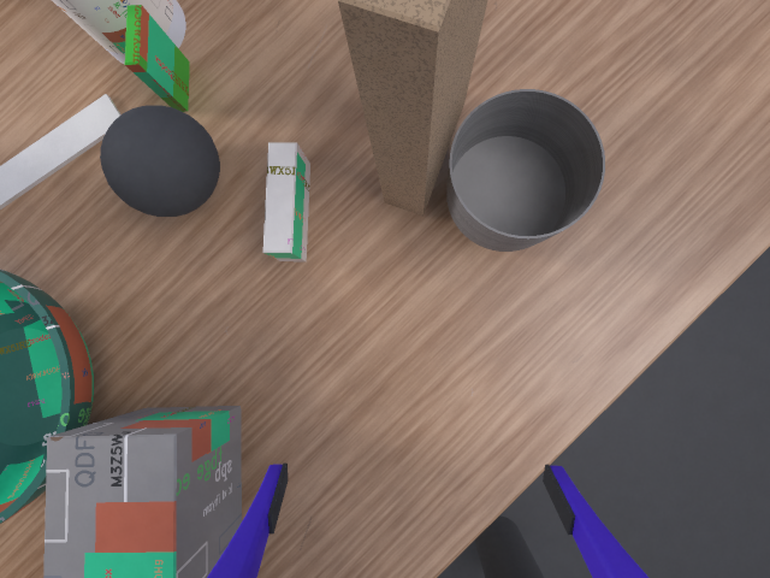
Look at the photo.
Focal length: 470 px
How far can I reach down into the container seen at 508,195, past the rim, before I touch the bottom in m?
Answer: 0.047
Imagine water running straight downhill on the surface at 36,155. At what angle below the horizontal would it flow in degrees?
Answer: 0
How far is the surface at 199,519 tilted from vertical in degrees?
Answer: 0
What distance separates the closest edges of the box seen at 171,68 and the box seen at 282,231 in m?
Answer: 0.067
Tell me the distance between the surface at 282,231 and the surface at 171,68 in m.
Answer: 0.117
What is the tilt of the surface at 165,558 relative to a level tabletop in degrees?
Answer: 0
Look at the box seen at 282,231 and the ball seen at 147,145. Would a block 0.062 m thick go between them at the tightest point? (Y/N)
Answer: N
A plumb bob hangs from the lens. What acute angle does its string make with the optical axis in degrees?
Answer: 6
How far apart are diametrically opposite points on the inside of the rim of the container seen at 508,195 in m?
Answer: 0.068
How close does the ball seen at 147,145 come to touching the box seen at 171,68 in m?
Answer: 0.013
